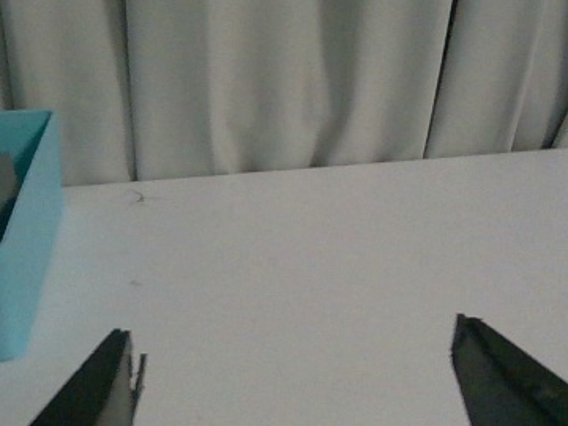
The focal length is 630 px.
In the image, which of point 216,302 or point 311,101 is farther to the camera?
point 311,101

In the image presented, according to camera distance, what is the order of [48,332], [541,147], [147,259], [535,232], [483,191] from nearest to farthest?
[48,332] → [147,259] → [535,232] → [483,191] → [541,147]

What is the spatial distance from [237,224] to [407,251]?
0.163 meters

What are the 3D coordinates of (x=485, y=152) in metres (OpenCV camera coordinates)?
(0.232, -0.071, 0.759)

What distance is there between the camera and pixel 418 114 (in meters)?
0.694

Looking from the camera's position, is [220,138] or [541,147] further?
[541,147]

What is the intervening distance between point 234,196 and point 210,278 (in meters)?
0.142

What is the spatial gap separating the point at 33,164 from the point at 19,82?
139 millimetres

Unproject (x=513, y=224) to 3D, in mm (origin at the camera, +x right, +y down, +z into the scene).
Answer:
(220, 11, 635)

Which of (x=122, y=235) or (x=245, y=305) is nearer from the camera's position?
(x=245, y=305)

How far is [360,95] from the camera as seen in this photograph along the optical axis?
26.26 inches

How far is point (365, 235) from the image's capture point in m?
0.611

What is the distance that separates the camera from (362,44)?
632 mm

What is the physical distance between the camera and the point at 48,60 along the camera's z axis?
57.1 centimetres

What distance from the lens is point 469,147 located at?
0.749 meters

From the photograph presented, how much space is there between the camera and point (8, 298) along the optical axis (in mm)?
418

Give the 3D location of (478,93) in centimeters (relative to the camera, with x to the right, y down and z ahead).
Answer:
(20.9, -12.9, 70.1)

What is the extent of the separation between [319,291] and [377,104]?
0.244 m

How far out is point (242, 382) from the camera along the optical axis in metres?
0.448

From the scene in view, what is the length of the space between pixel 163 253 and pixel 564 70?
495 millimetres

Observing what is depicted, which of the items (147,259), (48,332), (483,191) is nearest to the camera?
(48,332)

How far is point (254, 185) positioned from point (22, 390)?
0.338 meters

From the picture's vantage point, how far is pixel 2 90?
58.5 cm
